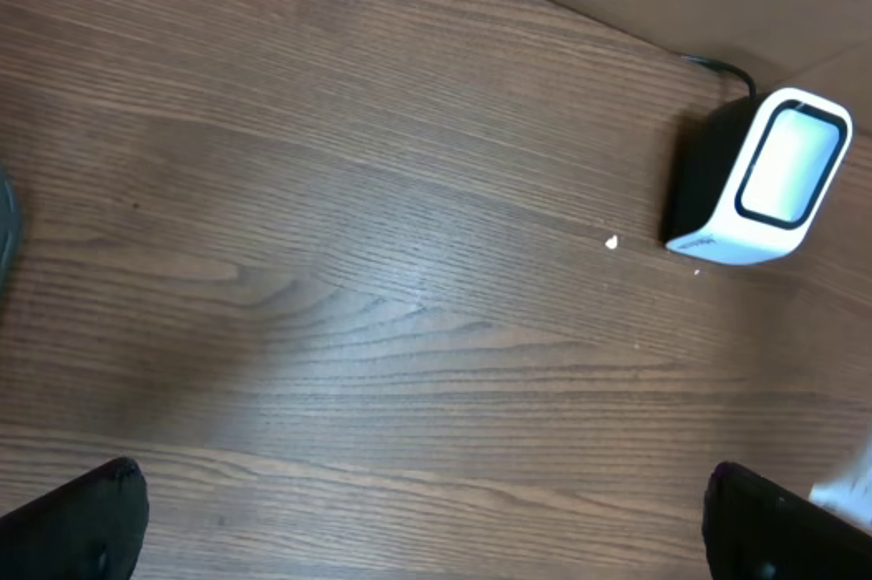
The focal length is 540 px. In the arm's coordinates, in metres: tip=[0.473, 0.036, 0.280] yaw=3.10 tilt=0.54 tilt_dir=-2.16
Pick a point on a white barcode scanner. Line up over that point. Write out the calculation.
White barcode scanner: at (765, 156)
Going straight down, the gripper lands at: (291, 349)
Error right in the image ~ 0.323 m
Error up in the image ~ 0.139 m
Image right, in the arm's axes = (cos(yaw), sin(yaw)) = (cos(3.10), sin(3.10)) = (-0.999, 0.042)
Image up, in the arm's axes = (-sin(yaw), cos(yaw)) = (-0.042, -0.999)
Move = error right * image right + error up * image up = 0.323 * (-0.999, 0.042) + 0.139 * (-0.042, -0.999) = (-0.329, -0.125) m
Goal = tip + move = (0.473, 0.036) + (-0.329, -0.125) = (0.144, -0.089) m
Length of the move = sqrt((-0.329)**2 + (-0.125)**2) = 0.352 m
Already lined up (within 0.02 m)? 0.352 >= 0.02, so no
